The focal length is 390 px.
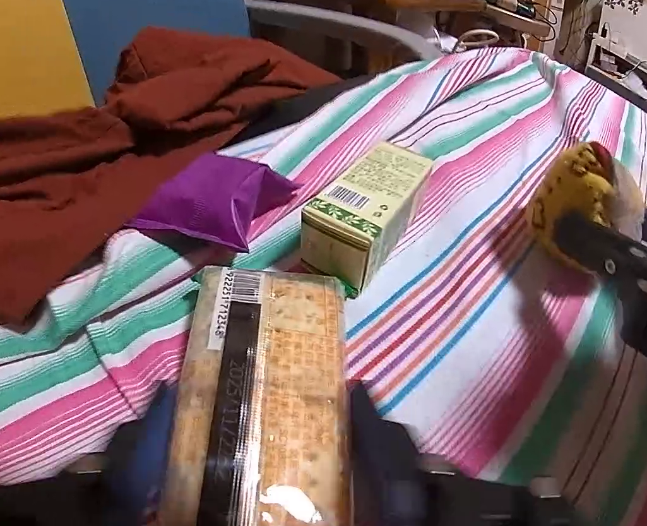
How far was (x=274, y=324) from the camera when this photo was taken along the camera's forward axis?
12.1 cm

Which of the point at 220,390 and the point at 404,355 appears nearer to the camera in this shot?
the point at 220,390

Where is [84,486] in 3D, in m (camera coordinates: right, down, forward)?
(-0.047, 0.046, 0.058)

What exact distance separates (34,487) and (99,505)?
0.051 feet

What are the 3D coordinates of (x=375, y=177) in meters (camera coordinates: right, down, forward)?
(0.023, -0.036, 0.163)

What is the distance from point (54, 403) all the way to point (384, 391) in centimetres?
11.7

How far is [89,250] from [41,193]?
0.051 metres

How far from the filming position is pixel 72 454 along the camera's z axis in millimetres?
96

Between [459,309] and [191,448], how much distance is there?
0.381 feet

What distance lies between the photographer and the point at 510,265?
175mm

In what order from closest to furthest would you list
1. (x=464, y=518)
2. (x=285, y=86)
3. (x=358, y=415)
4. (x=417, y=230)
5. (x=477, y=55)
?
(x=464, y=518)
(x=358, y=415)
(x=417, y=230)
(x=285, y=86)
(x=477, y=55)

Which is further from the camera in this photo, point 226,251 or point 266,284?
point 226,251

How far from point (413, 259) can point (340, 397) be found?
8.5 cm

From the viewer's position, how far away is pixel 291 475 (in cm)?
8.8

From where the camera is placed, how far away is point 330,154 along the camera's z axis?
0.717 ft

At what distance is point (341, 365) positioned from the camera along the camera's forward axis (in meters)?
0.117

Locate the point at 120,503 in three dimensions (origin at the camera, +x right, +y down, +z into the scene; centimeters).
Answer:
(-4.0, 4.9, 6.0)

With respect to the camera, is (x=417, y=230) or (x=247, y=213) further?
(x=417, y=230)

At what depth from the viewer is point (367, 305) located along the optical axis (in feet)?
0.502

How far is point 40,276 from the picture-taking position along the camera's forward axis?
123 millimetres

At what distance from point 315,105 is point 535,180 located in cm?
16.3

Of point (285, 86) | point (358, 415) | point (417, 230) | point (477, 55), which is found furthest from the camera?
point (477, 55)

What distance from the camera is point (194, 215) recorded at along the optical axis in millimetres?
147
